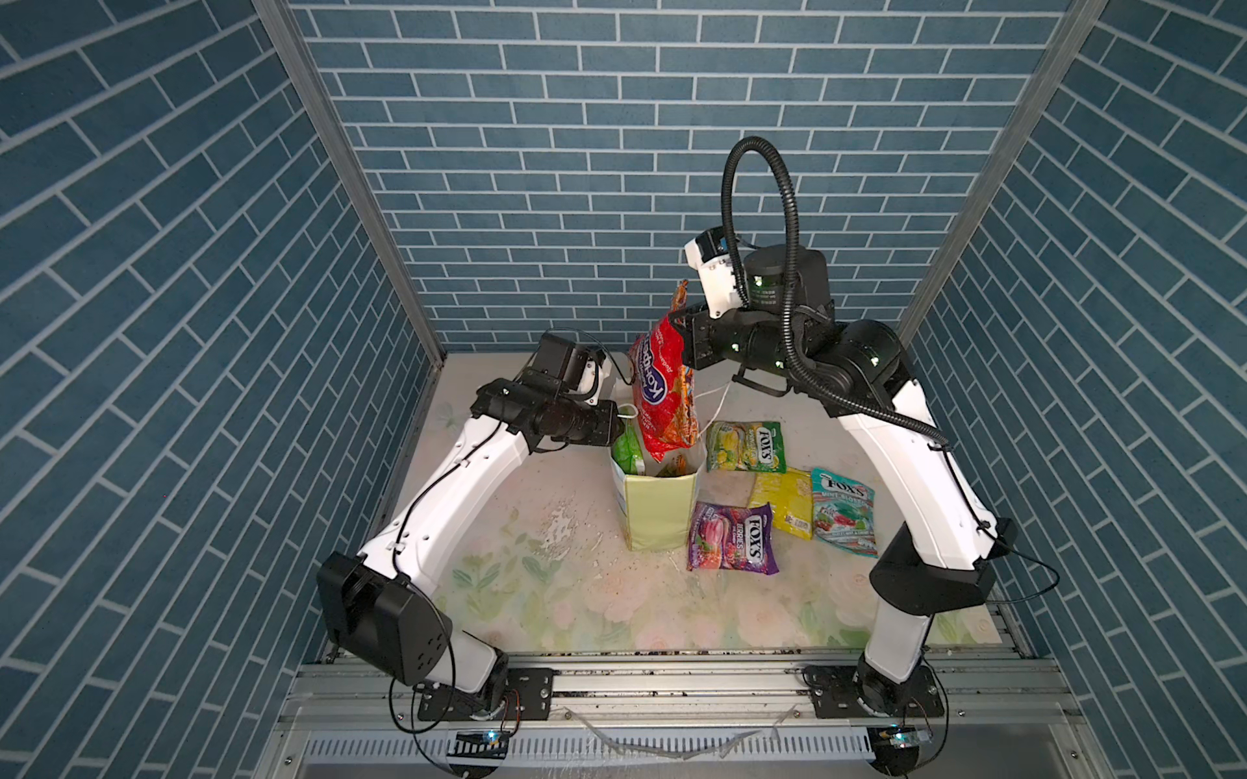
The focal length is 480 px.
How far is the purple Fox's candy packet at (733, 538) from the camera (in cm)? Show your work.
Physical span ≈ 12.0 cm
Endpoints: (732, 569), (734, 506)
Span in pixels = √((734 - 732)² + (569 - 506)²) = 63 px
Distance = focal length × physical span / span in pixels = 480 × 12.0 / 63 = 91.4 cm
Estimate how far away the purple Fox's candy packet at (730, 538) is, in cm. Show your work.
Physical span ≈ 15.6 cm
Endpoints: (688, 536), (773, 539)
Span in pixels = √((773 - 688)² + (539 - 536)²) = 85 px
Distance = focal length × physical span / span in pixels = 480 × 15.6 / 85 = 88.1 cm
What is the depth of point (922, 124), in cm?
84.9
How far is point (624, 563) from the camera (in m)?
0.894
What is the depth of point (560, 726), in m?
0.730
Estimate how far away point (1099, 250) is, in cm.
70.1
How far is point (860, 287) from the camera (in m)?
1.118
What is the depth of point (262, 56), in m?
0.709
